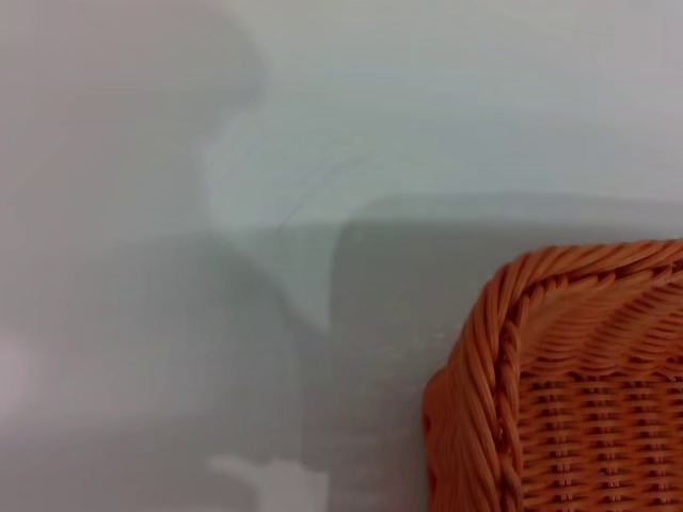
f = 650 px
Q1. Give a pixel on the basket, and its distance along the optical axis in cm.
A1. (555,396), 26.1 cm

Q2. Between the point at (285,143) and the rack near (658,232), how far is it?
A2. Rack not visible

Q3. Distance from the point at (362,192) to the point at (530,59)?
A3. Around 11.4 cm

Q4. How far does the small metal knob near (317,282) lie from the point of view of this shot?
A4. Small metal knob not found

